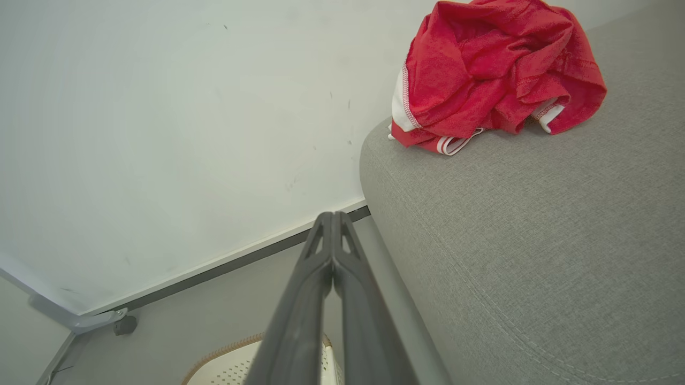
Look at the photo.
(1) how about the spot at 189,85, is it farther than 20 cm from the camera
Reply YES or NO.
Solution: YES
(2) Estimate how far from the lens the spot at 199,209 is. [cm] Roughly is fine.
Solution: 72 cm
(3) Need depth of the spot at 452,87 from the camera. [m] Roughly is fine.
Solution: 0.28 m
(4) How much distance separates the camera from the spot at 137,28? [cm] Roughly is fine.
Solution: 49 cm
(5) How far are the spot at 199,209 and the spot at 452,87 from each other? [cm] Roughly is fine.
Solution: 69 cm
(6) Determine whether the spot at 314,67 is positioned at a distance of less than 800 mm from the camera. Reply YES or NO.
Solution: YES
